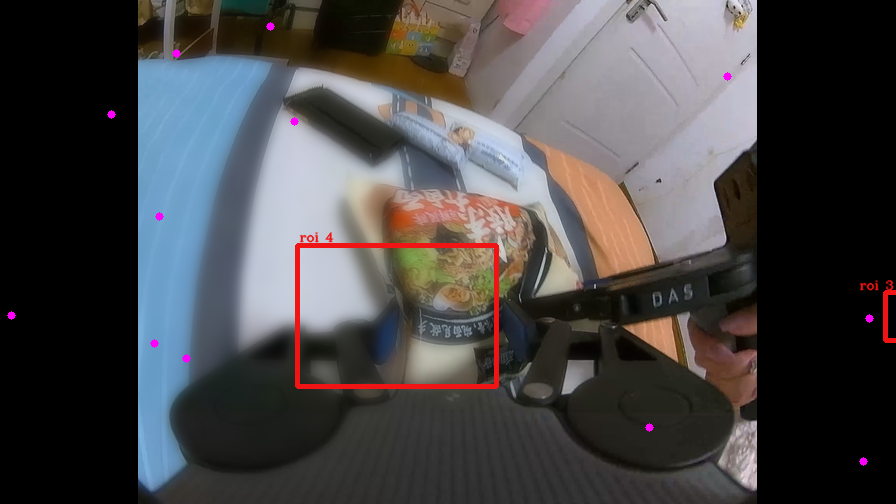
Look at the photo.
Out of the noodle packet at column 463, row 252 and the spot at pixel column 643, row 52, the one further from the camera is the spot at pixel column 643, row 52.
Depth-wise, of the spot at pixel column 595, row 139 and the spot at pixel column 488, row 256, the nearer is the spot at pixel column 488, row 256.
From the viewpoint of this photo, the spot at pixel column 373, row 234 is 6.2 inches away.
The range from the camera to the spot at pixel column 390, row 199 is 6.4 inches.
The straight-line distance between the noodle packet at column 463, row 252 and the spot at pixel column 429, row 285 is 1.1 inches.
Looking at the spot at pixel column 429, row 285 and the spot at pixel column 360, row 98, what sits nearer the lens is the spot at pixel column 429, row 285.
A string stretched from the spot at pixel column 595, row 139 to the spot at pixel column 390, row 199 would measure 55.3 inches.
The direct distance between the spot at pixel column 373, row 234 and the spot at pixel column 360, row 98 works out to 8.3 inches.
